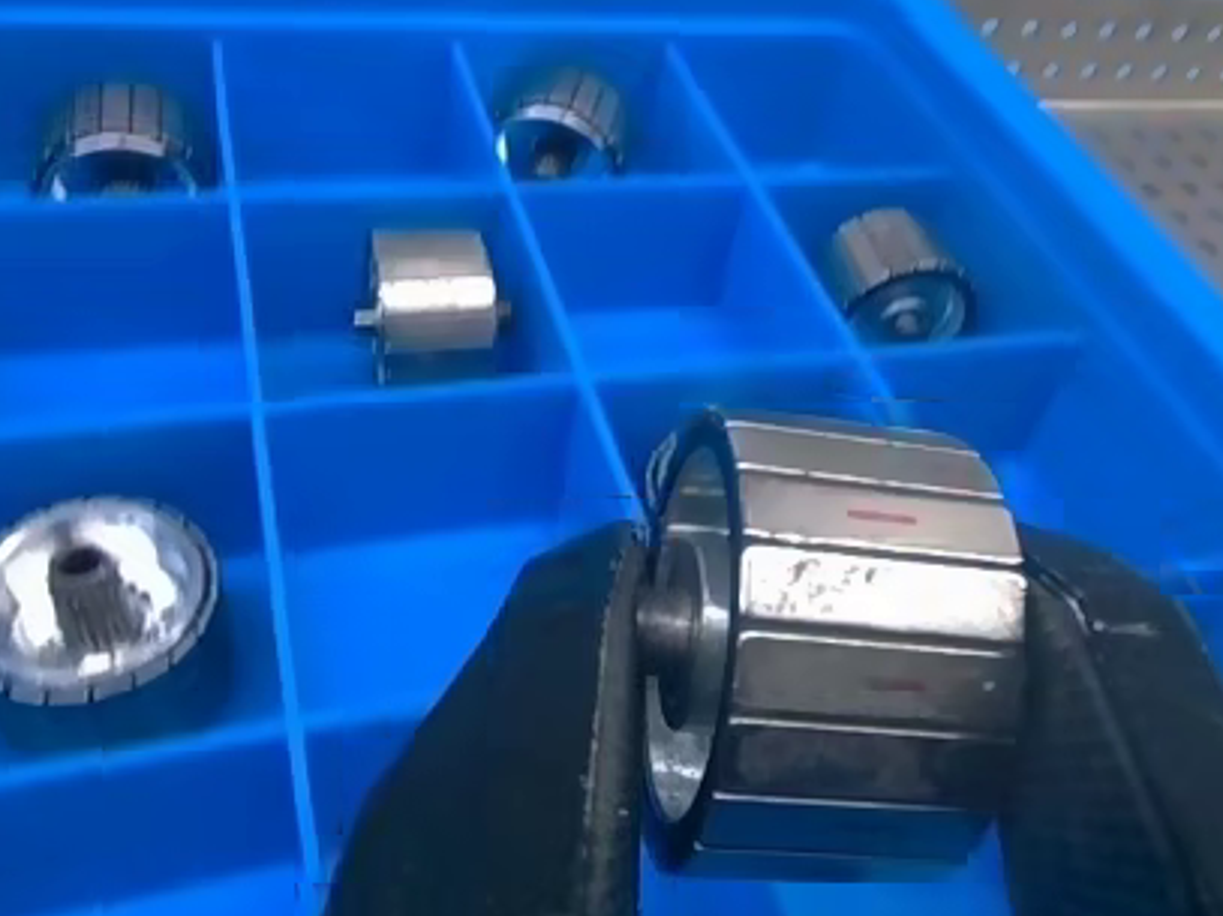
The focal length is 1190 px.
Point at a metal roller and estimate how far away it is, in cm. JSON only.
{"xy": [830, 617], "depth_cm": 7.8}
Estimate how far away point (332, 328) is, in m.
0.229
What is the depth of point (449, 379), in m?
0.219
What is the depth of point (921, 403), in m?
0.222
